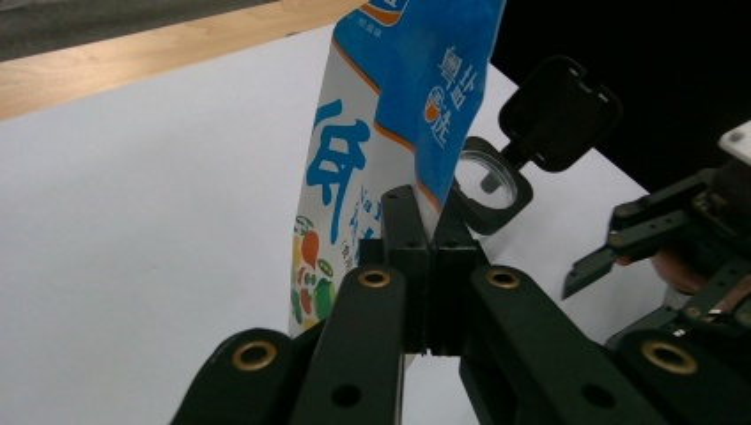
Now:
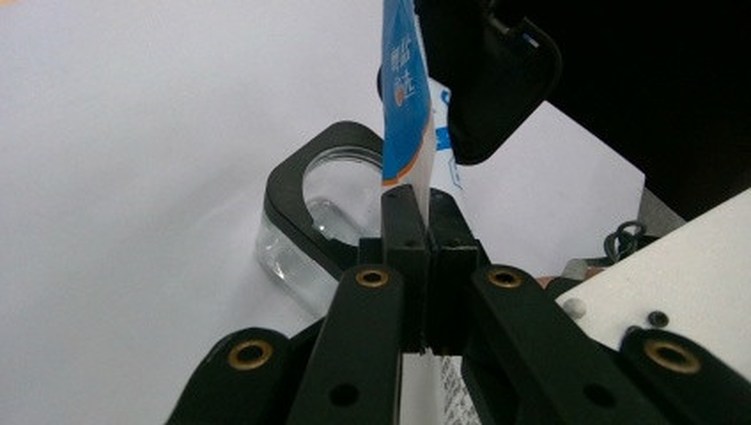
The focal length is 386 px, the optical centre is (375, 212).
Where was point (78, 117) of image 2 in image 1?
[292, 117]
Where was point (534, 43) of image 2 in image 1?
[604, 98]
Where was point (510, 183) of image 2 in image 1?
[571, 209]
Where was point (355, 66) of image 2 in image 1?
hidden
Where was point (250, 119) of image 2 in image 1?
hidden
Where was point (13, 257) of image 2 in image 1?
[261, 191]
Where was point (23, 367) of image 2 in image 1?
[269, 252]
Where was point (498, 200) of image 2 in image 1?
[561, 220]
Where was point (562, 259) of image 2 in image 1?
hidden
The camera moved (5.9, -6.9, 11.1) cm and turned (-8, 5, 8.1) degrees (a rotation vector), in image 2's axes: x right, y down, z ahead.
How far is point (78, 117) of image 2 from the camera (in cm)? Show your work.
Match in image 1: (292, 117)
Lens distortion: small
Corrected for the turn = (292, 117) rotated by (8, -5, -8.1) degrees = (234, 71)
Shift in x = 234 - 78 = 156 px
Pixels from centre = 234 - 375 = -141 px
Depth = (focal length · move right - pixels from centre · move ahead) / shift = (386 · 5.9 - (-141) · 11.1) / 156 = (2277.4 - (-1565.1)) / 156 = 3842.5 / 156 = 24.6 cm
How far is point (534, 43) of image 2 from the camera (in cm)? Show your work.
Match in image 1: (604, 98)
Lens distortion: small
Corrected for the turn = (604, 98) rotated by (8, -5, -8.1) degrees = (550, 14)
Shift in y = 14 - 43 = -29 px
Pixels from centre = 14 - 212 = -198 px
Depth = (focal length · move down - pixels from centre · move ahead) / shift = (386 · (-6.9) - (-198) · 11.1) / (-29) = (-2663.4 - (-2197.8)) / (-29) = -465.6 / (-29) = 16.1 cm
